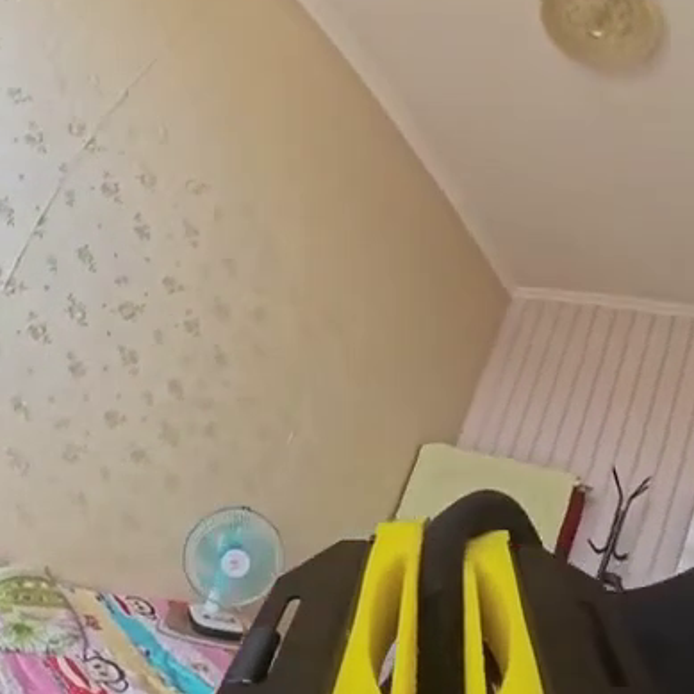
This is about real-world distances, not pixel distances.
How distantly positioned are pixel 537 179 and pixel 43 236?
2.25 metres

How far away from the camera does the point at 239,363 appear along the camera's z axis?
6.744ft

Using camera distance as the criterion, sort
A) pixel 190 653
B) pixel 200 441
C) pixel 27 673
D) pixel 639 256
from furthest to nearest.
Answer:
pixel 639 256 > pixel 200 441 > pixel 190 653 > pixel 27 673

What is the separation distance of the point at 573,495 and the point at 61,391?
90.60 inches

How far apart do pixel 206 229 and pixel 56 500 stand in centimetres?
107.1

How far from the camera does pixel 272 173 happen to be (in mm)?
2089

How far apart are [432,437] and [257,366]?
1344 millimetres

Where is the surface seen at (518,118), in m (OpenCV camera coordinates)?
(0.738, -1.136, 2.291)

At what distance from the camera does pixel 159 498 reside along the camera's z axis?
1.80 metres

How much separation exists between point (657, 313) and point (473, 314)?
47.51 inches

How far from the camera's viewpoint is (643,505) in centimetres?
229.4

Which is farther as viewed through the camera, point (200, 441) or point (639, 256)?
point (639, 256)

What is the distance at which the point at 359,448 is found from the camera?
2.57m

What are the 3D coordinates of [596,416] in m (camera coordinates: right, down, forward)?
(1.472, 0.347, 2.746)

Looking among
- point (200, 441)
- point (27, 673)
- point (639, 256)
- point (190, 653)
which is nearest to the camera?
point (27, 673)

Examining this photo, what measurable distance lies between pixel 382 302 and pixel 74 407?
1542mm

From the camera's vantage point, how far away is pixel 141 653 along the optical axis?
4.141ft

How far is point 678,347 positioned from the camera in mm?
2716

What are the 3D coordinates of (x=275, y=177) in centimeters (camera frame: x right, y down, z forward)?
(-30.1, -70.3, 210.5)

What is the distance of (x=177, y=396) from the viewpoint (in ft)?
6.11

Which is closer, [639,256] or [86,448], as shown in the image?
[86,448]

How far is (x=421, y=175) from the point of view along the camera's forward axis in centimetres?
274.8

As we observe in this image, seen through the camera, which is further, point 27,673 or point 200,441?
point 200,441
